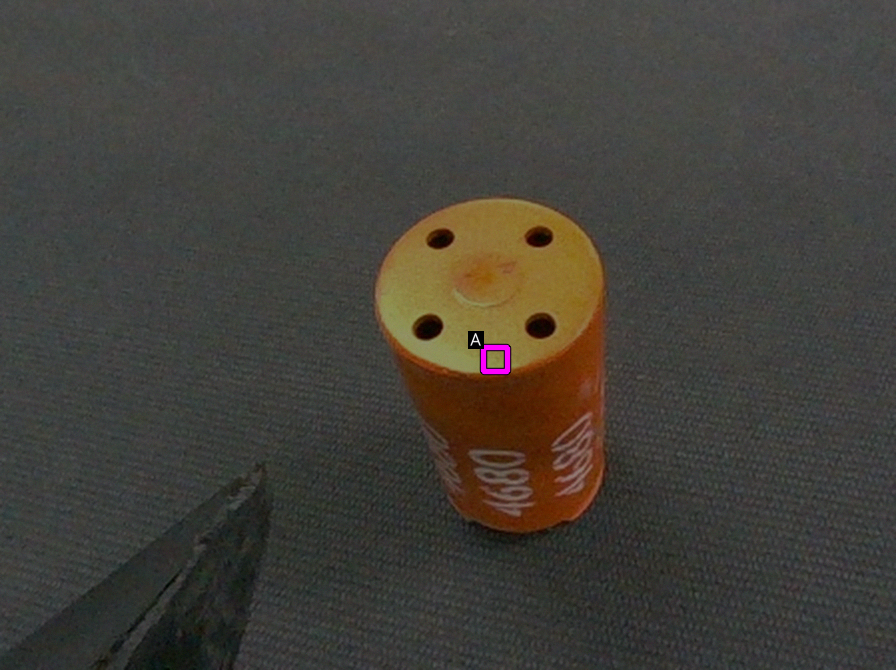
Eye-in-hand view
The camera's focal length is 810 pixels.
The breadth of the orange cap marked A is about 0.043 m.
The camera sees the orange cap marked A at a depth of 0.151 m.
